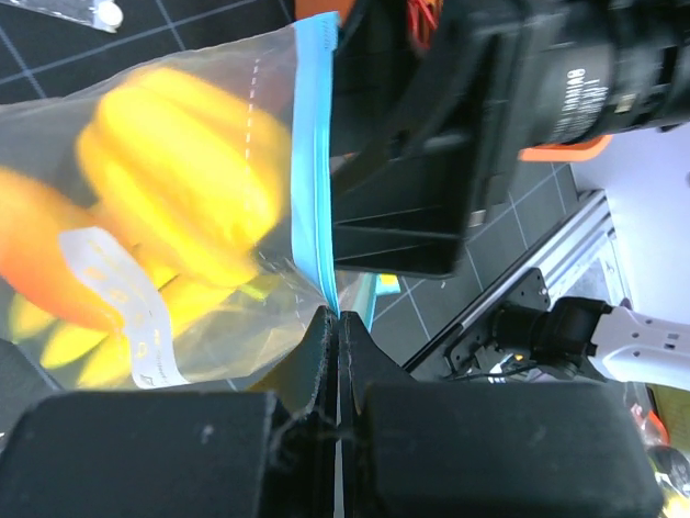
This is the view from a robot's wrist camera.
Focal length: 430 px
which of the spot at pixel (619,115) and the spot at pixel (400,304) does the camera see from farther away
Use a full sentence.
Answer: Of the spot at pixel (619,115) and the spot at pixel (400,304), the more remote from the camera is the spot at pixel (400,304).
how much farther is the spot at pixel (647,277) compared to the spot at pixel (270,227)
Use a full sentence.
Answer: With the spot at pixel (270,227) set to zero depth, the spot at pixel (647,277) sits at 0.557 m.
Find the distance between the spot at pixel (626,44) and the camera. Use a full sentence.
Answer: Measured from the camera, the spot at pixel (626,44) is 0.144 m away.
Can you tell how far the spot at pixel (675,113) is from the camera? Use a full sentence.
Answer: The picture puts the spot at pixel (675,113) at a depth of 0.159 m.
I'm wondering how far the spot at pixel (619,115) is from the spot at pixel (647,277). Use a full sentence.
Answer: In the real scene, the spot at pixel (647,277) and the spot at pixel (619,115) are separated by 0.699 m, point to point.
What is the depth value of the spot at pixel (481,136)? Use a full sentence.
Answer: The spot at pixel (481,136) sits 0.123 m from the camera.
